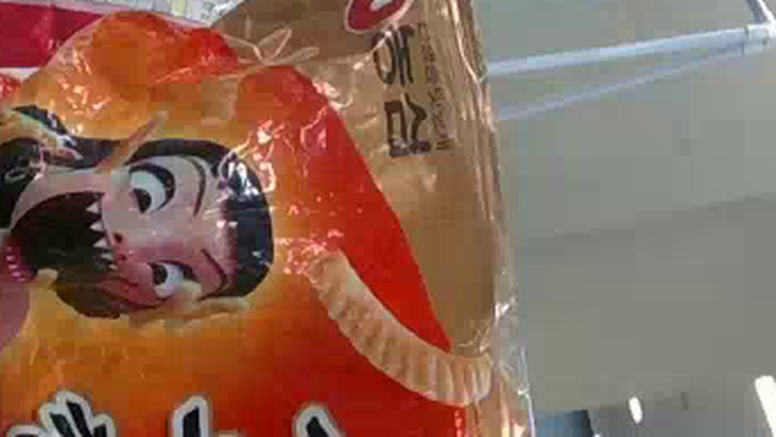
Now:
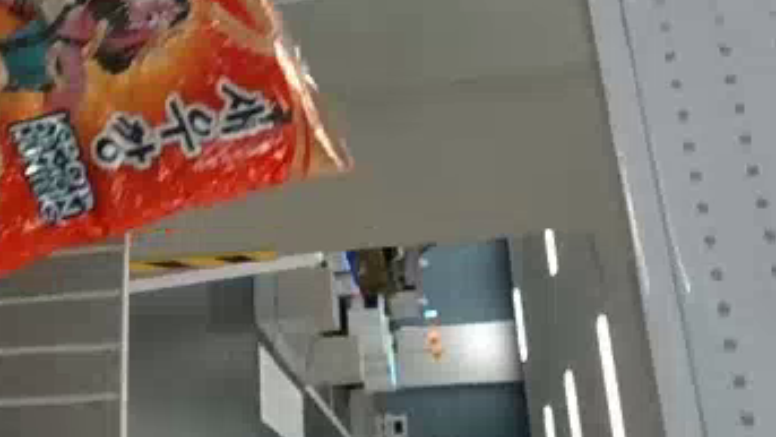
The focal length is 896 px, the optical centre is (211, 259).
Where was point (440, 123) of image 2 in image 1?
[524, 281]
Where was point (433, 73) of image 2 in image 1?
[512, 226]
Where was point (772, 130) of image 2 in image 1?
out of view
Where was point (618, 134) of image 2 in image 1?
out of view
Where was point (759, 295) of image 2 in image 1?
out of view
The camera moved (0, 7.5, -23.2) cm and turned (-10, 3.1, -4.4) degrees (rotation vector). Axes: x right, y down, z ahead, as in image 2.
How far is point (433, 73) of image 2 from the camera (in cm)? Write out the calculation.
In image 1: (512, 226)
Lens distortion: small
Corrected for the turn = (512, 226) rotated by (10, -3.1, 4.4) degrees = (472, 90)
Parallax in x = 472 - 433 = 39 px
Pixels from centre = 472 - 211 = 261 px
Depth = (focal length * move right - pixels from centre * move ahead) / parallax = (896 * 0 - 261 * (-23.2)) / 39 = (0 - (-6055.2)) / 39 = 6055.2 / 39 = 155.3 cm
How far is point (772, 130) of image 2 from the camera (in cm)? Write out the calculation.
In image 1: out of view, so can't triangulate
Depth by eye ~ 41.0 cm
